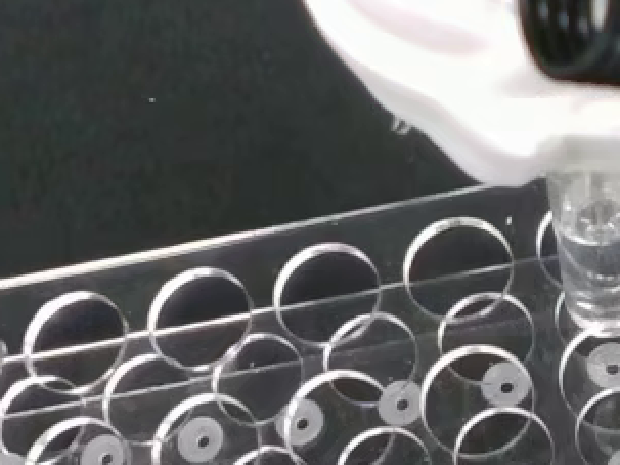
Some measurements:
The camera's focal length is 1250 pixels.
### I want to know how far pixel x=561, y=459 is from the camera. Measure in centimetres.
Approximately 26.0 centimetres.

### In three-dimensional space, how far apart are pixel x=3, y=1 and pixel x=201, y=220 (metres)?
Roughly 0.094 metres.

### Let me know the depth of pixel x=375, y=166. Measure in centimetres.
Its depth is about 30.6 centimetres.

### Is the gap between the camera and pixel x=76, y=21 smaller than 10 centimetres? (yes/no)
no

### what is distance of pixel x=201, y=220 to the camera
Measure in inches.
About 12.3 inches.

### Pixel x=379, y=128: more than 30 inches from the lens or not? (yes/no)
no

